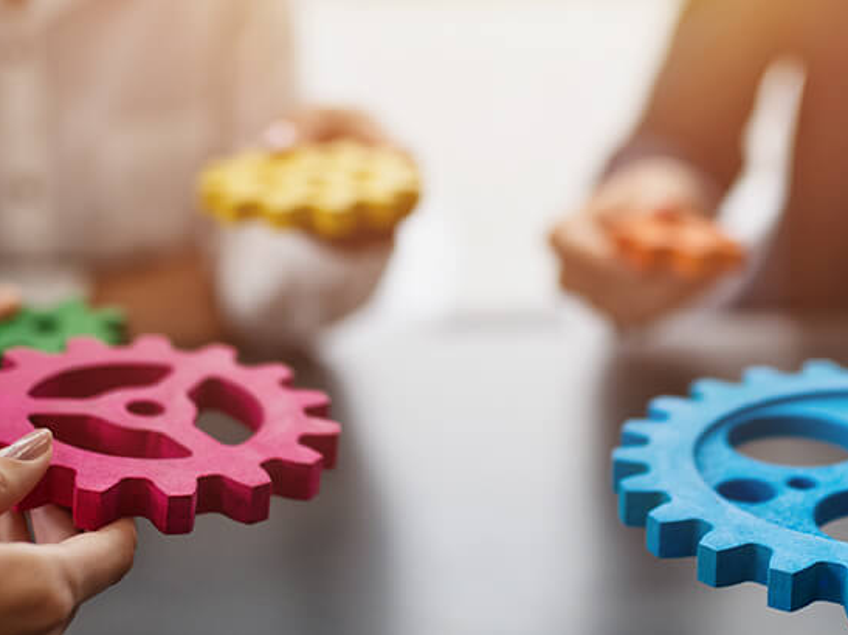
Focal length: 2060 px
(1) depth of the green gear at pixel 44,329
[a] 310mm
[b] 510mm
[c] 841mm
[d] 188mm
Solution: c
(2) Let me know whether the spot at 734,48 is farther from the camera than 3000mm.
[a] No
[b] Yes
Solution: a
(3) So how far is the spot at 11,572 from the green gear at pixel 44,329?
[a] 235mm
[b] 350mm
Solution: a
